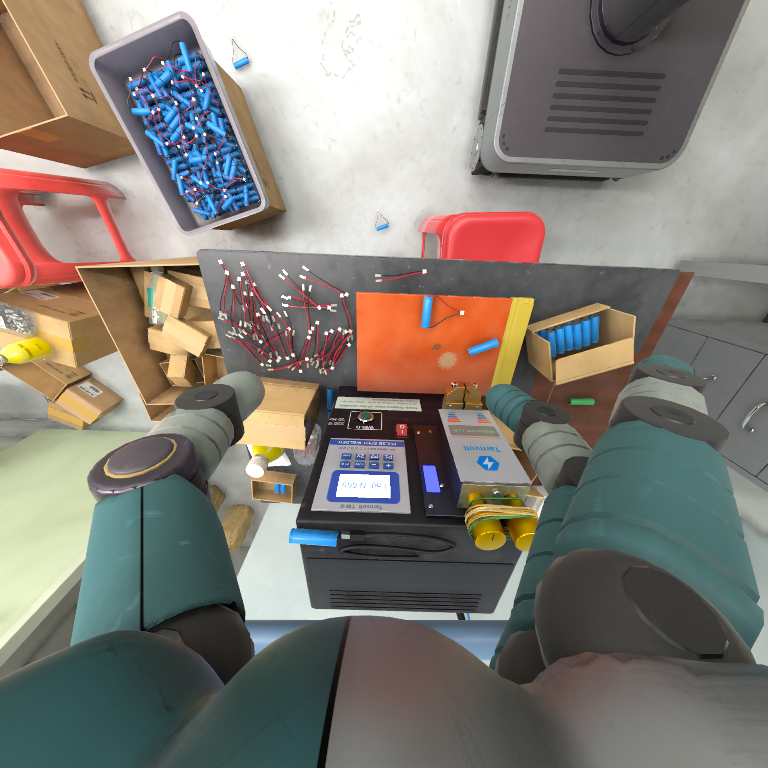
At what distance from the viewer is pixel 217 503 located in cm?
174.0

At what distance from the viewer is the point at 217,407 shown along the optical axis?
0.505ft

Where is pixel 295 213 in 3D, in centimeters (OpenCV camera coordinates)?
(-34.7, -66.9, 106.0)

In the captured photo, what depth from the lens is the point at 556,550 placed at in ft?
0.213

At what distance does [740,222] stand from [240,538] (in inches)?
114.67

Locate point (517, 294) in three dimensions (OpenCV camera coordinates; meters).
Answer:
(0.236, -0.158, 0.477)

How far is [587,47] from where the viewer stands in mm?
658

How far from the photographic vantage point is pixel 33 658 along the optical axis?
1.503m

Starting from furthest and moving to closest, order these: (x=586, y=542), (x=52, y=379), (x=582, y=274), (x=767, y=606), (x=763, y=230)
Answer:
(x=52, y=379)
(x=763, y=230)
(x=767, y=606)
(x=582, y=274)
(x=586, y=542)

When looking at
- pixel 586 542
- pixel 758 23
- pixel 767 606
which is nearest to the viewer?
pixel 586 542

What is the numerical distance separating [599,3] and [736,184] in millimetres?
916

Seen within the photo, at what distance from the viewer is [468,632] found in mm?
151

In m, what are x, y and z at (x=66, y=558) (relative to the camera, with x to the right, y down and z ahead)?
(-1.112, 0.611, 0.947)

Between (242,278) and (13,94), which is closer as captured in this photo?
(242,278)

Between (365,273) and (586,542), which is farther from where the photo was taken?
(365,273)

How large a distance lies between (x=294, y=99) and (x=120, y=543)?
1319mm

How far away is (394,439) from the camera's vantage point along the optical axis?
41.0 cm

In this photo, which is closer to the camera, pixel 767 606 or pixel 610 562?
pixel 610 562

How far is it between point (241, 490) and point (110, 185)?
1652mm

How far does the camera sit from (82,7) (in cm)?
80.7

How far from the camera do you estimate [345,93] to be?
90.0 cm

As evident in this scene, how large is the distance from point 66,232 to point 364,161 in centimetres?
123.9

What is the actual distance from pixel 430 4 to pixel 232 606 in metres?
1.416
